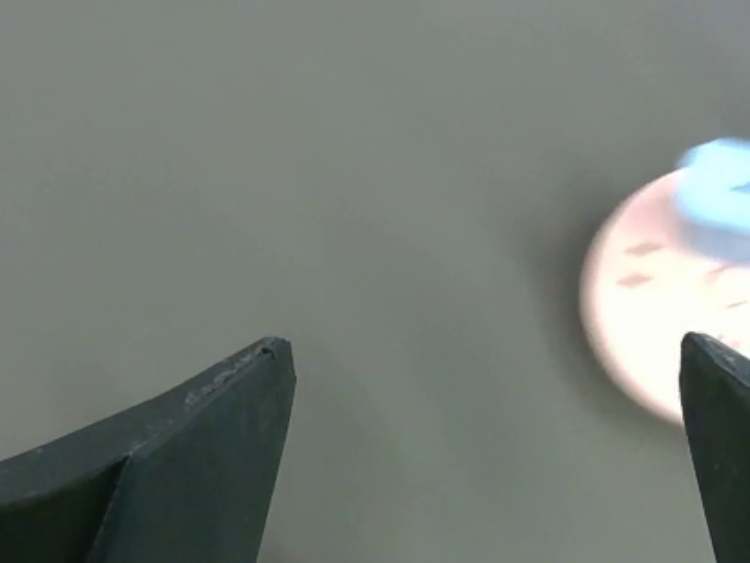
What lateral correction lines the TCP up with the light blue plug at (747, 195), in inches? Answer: Right by 3.2 in.
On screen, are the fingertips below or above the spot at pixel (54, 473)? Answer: Above.
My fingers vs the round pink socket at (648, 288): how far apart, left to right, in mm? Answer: Right by 61 mm.
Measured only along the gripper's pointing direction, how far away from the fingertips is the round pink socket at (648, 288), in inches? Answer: ~3.1 in.
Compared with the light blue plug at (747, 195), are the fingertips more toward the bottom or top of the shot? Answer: Bottom.
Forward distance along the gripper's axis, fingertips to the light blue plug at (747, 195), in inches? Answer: ~3.1 in.
